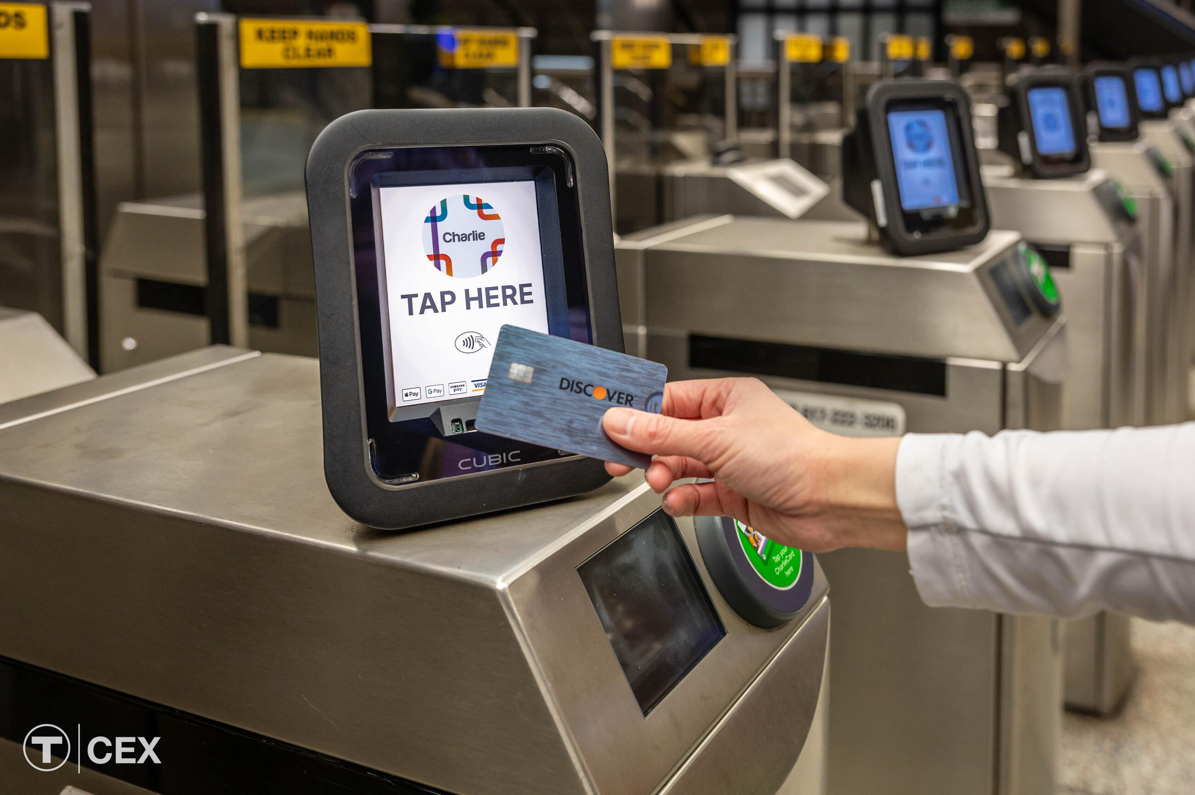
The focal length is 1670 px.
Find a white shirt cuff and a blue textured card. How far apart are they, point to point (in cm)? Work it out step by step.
White shirt cuff: pixel (932, 520), depth ≈ 87.2 cm
Blue textured card: pixel (564, 392), depth ≈ 84.2 cm
Offset across the image ≈ 20.3 cm
Depth offset = 87.2 − 84.2 = 3.0 cm
Straight-line distance = √(offset across the image² + depth offset²) = √(20.3² + 3.0²) = 20.5 cm
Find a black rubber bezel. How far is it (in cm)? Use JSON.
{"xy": [345, 316], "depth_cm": 83.9}
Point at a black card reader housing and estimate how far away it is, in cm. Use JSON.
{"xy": [356, 309], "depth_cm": 84.3}
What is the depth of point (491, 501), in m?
0.88
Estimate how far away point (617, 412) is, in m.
0.85
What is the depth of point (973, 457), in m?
0.86
